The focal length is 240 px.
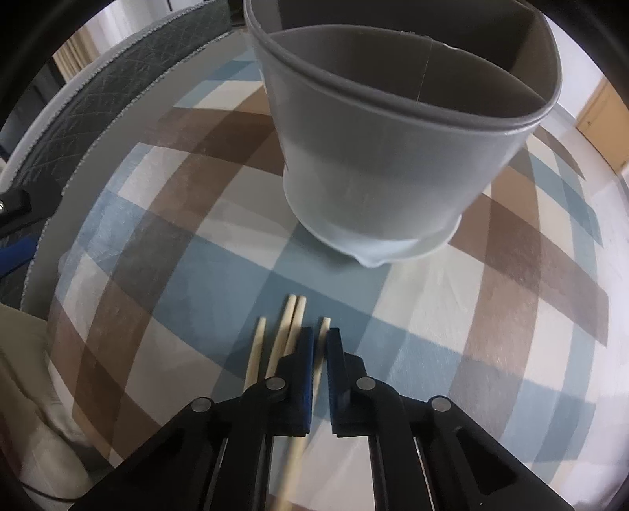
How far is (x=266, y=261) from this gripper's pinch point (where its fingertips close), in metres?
0.06

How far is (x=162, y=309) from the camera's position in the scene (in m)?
0.13

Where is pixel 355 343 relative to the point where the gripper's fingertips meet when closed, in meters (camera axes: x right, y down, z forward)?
(0.017, 0.001, -0.006)

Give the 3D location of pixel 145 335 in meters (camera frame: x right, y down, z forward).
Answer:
(-0.114, 0.041, 0.124)

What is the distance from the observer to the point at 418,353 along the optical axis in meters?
0.12

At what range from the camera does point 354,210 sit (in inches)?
3.59

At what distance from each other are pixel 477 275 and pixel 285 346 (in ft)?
0.41

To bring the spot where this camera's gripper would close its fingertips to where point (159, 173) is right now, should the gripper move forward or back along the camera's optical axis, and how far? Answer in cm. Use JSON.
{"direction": "forward", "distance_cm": 3.5}

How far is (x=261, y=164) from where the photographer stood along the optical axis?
16.0 cm

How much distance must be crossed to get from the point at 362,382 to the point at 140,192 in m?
0.22

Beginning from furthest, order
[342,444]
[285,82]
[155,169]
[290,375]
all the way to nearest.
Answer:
[155,169], [342,444], [290,375], [285,82]

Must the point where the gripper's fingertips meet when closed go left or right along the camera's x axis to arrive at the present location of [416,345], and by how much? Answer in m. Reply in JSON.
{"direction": "right", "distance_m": 0.052}

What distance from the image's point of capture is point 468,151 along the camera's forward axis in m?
0.05

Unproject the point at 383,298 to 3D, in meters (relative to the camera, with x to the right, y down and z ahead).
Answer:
(0.034, 0.014, 0.130)

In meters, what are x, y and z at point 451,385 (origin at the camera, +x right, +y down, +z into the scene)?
(0.075, 0.065, 0.114)

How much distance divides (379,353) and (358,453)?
0.06 meters

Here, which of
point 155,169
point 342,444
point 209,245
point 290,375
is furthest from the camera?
point 155,169

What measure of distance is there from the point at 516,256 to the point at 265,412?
188 mm

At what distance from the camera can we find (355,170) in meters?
0.07

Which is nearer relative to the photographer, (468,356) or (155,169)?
(468,356)

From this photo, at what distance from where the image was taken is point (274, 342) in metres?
0.12

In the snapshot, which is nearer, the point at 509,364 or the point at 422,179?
the point at 422,179

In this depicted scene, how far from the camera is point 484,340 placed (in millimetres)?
121

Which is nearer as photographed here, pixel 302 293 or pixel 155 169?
pixel 302 293

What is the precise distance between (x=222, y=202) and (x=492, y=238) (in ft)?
0.63

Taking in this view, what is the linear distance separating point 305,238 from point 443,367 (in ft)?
0.36

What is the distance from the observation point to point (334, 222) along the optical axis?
110mm
